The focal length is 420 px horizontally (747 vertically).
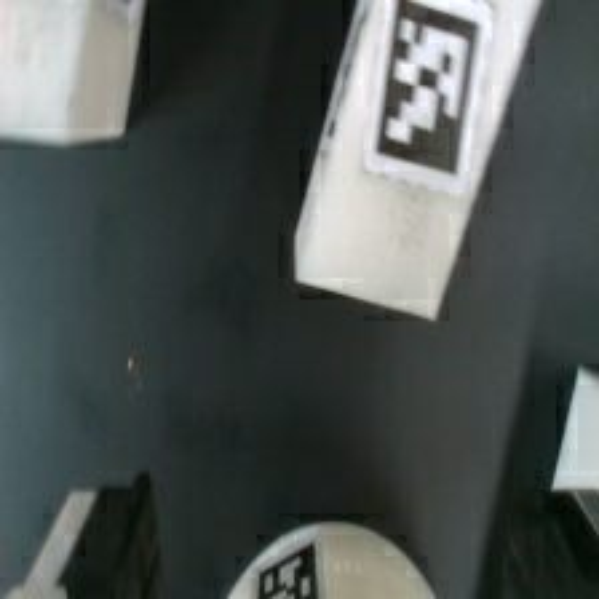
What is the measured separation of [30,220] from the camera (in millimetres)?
133

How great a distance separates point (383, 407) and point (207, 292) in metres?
0.06

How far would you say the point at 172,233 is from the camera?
135 millimetres

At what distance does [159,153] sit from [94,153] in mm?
20

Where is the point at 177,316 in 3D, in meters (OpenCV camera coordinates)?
(-0.041, 0.004, 0.139)

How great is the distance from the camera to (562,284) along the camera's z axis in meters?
0.14

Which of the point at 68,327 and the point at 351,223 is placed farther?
the point at 68,327

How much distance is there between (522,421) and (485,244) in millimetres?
39

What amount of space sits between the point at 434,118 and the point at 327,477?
0.263 ft

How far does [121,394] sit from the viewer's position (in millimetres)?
142

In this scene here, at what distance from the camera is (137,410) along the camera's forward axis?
143 millimetres

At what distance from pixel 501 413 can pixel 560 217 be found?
4.1 cm

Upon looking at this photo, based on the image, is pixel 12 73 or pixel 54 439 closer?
pixel 12 73

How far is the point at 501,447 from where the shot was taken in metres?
0.15

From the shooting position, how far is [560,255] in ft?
0.46

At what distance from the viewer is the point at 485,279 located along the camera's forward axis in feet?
0.46

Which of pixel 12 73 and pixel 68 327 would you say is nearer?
pixel 12 73

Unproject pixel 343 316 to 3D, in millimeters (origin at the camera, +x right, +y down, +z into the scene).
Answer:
(13, 4, 141)

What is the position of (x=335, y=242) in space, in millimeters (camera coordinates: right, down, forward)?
(8, -7, 102)

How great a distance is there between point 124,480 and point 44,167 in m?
0.06

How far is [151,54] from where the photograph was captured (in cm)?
12.8
